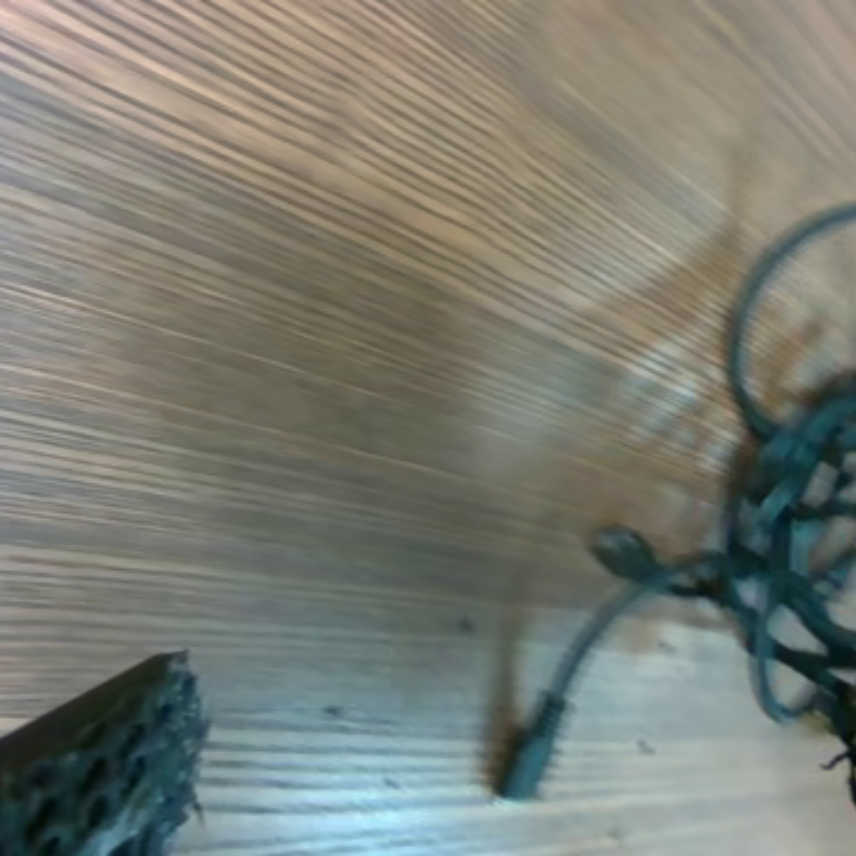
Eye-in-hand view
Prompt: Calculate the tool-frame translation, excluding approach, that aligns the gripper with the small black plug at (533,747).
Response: left: 0.3 cm, down: 13.2 cm

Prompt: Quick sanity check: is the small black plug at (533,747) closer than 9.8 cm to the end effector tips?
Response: no

